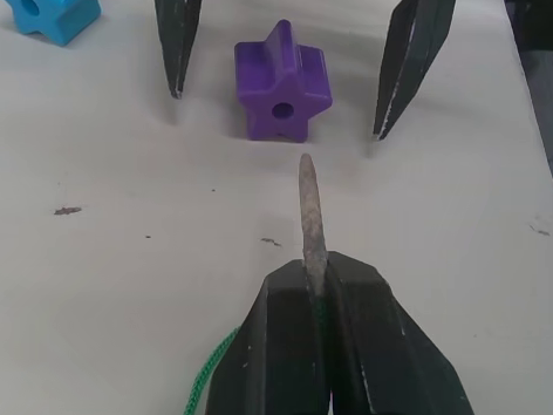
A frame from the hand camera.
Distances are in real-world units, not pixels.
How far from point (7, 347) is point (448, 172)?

15.0cm

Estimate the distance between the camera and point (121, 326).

11.5cm

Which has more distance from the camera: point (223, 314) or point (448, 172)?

point (448, 172)

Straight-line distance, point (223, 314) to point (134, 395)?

3.0cm

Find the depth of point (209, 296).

12.5cm

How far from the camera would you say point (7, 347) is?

10.8cm

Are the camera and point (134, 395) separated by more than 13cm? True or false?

false

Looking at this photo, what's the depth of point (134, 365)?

11.0cm

